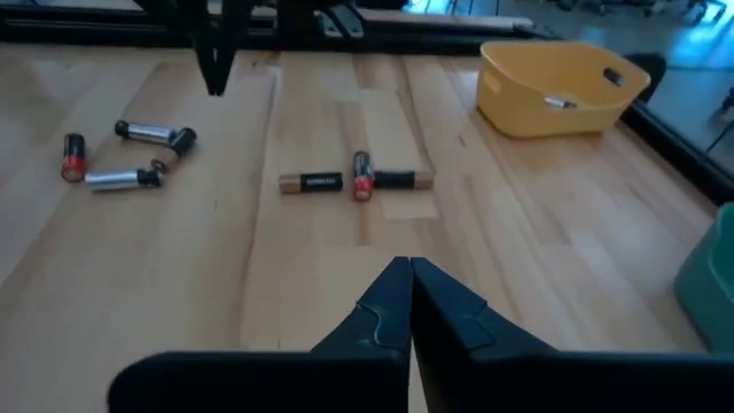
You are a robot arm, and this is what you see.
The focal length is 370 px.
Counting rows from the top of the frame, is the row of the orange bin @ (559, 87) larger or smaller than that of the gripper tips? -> smaller
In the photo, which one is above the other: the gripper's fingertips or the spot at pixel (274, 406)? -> the gripper's fingertips
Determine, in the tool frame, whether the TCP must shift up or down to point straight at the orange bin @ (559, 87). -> up
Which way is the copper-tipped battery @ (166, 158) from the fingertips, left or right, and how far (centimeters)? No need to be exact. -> 17 cm to the left
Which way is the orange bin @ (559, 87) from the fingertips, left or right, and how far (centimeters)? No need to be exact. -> 21 cm to the right
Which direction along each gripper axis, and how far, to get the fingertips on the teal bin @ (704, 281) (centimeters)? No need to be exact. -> 19 cm to the right, 6 cm down, 9 cm forward
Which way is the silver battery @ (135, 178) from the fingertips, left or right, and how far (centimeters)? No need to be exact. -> 19 cm to the left
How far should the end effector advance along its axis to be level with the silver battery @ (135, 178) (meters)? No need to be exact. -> 0.17 m
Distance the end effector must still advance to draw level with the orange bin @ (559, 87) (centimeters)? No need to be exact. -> 37 cm
